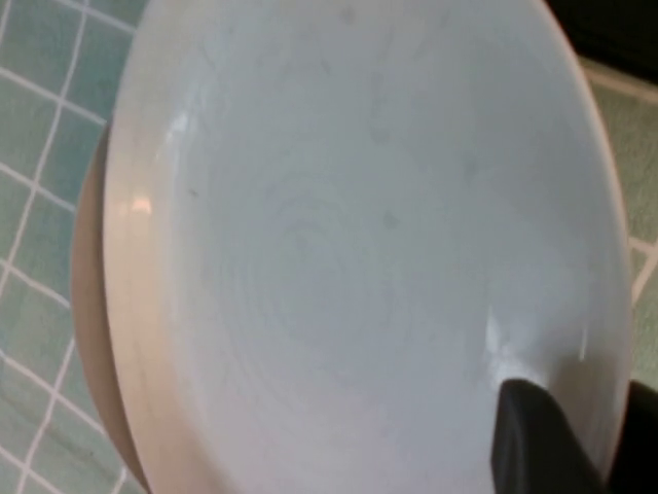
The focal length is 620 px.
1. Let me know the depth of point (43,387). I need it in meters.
About 0.323 m
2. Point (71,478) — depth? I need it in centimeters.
About 32.3 cm
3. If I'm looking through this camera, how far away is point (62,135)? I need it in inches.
About 12.5 in
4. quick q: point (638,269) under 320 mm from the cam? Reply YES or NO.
YES
